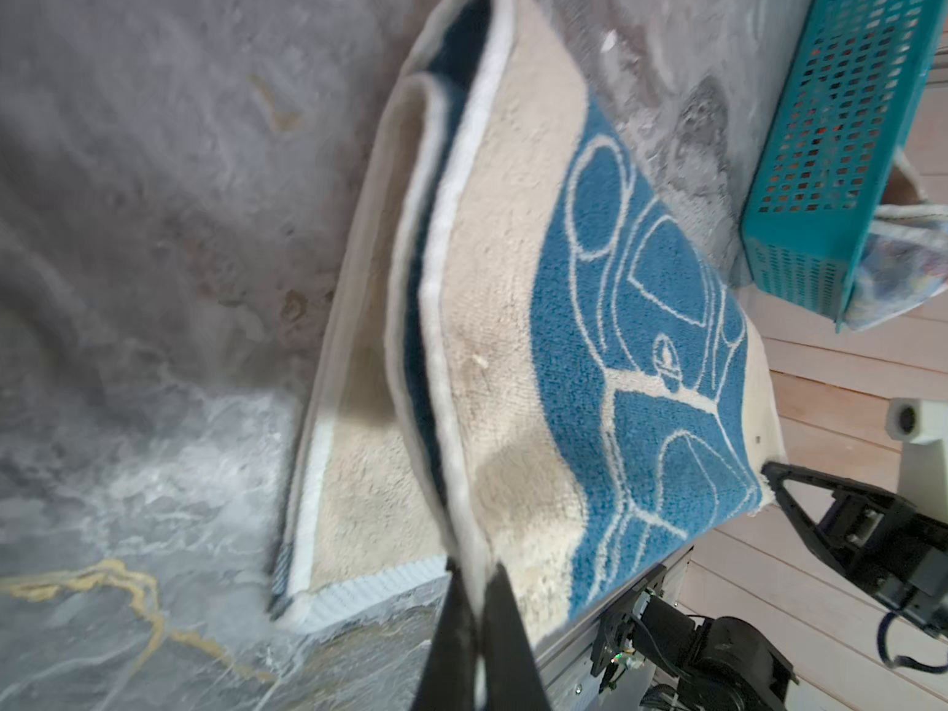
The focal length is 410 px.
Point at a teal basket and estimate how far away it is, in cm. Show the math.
Pixel: (878, 16)
Opposite edges: (776, 110), (894, 148)
Apparent size = sqrt((894 - 776)^2 + (148 - 110)^2) = 124 px
True size: about 11.4 cm
Distance from the camera = focal length * true size / apparent size = 410 * 11.4 / 124 = 37.7 cm
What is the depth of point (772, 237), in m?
0.414
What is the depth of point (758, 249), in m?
0.454
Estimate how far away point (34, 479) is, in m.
0.088
